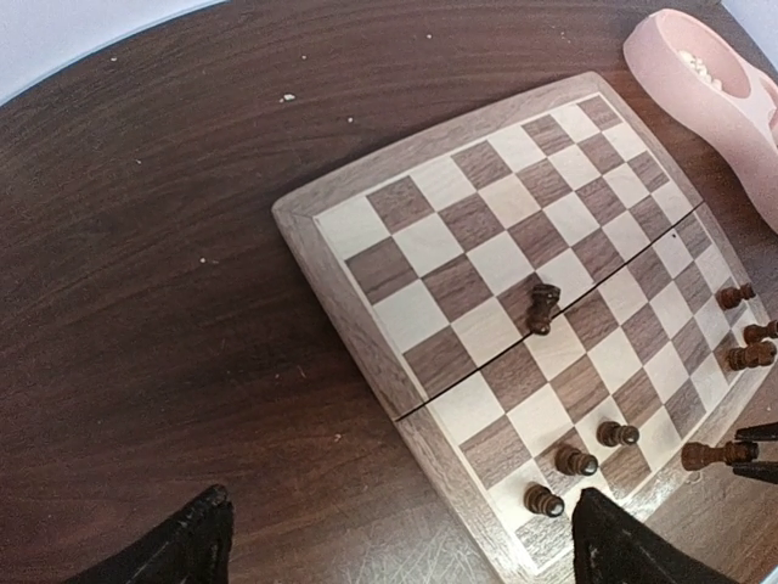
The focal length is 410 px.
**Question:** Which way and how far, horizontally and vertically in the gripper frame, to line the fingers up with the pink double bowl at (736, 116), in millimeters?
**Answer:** You'd move 318 mm right and 138 mm up.

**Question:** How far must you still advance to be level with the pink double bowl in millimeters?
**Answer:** Estimated 263 mm.

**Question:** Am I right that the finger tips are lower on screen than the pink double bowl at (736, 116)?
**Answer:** Yes.

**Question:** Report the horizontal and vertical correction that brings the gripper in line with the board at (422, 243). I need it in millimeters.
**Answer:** Jog 10 mm right and 23 mm up.

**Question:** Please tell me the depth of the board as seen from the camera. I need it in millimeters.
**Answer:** 230 mm from the camera.

